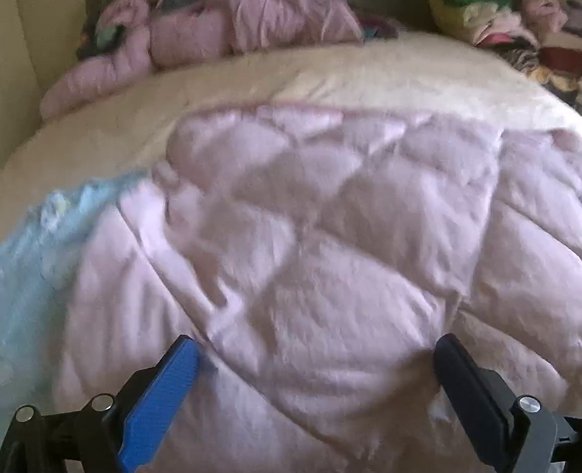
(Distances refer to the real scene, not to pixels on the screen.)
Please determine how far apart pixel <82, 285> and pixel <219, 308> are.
approximately 3.5 in
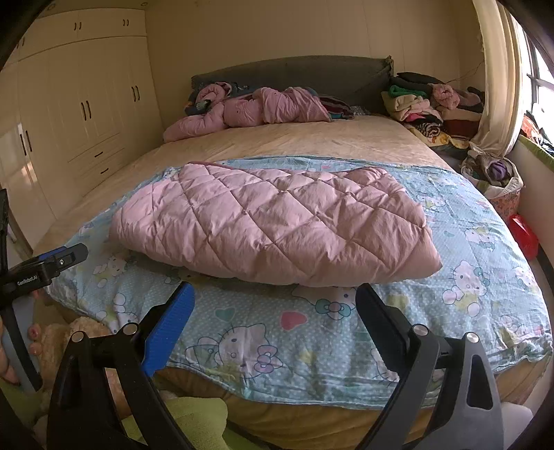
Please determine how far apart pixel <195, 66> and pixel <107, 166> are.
approximately 62.9 in
